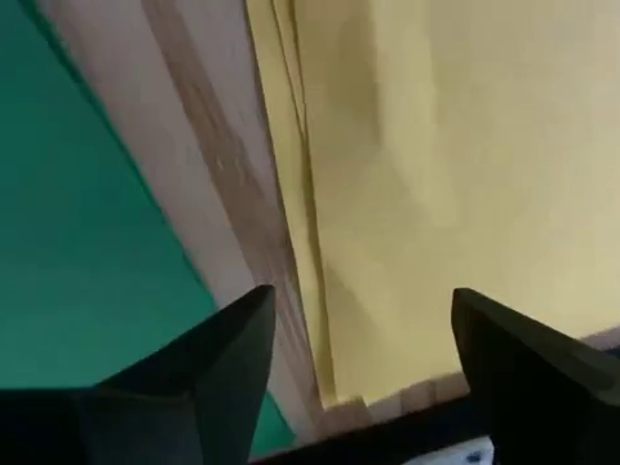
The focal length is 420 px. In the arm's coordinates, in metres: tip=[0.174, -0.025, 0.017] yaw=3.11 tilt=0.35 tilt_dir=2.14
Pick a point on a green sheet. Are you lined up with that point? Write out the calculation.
Green sheet: pixel (58, 286)
Spot straight below the gripper: (340, 229)
Gap right in the picture ≈ -0.087 m
Gap up in the picture ≈ -0.008 m
Picture right, in the arm's axes = (cos(yaw), sin(yaw)) = (cos(3.11), sin(3.11)) = (-1.000, 0.032)
Picture up, in the arm's axes = (-sin(yaw), cos(yaw)) = (-0.032, -1.000)
Move = gap right * picture right + gap up * picture up = -0.087 * (-1.000, 0.032) + (-0.008) * (-0.032, -1.000) = (0.087, 0.005) m
Goal = tip + move = (0.174, -0.025) + (0.087, 0.005) = (0.261, -0.020) m
Distance to move = sqrt(0.087^2 + 0.005^2) = 0.087 m
Lined up (within 0.02 m)? 0.087 >= 0.02, so no
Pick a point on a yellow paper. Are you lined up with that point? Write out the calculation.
Yellow paper: pixel (523, 123)
Spot straight below the gripper: (340, 229)
Gap right in the picture ≈ 0.057 m
Gap up in the picture ≈ 0.032 m
Picture right, in the arm's axes = (cos(yaw), sin(yaw)) = (cos(3.11), sin(3.11)) = (-1.000, 0.032)
Picture up, in the arm's axes = (-sin(yaw), cos(yaw)) = (-0.032, -1.000)
Move = gap right * picture right + gap up * picture up = 0.057 * (-1.000, 0.032) + 0.032 * (-0.032, -1.000) = (-0.058, -0.030) m
Goal = tip + move = (0.174, -0.025) + (-0.058, -0.030) = (0.116, -0.055) m
Distance to move = sqrt((-0.058)^2 + (-0.030)^2) = 0.065 m
Lined up (within 0.02 m)? 0.065 >= 0.02, so no
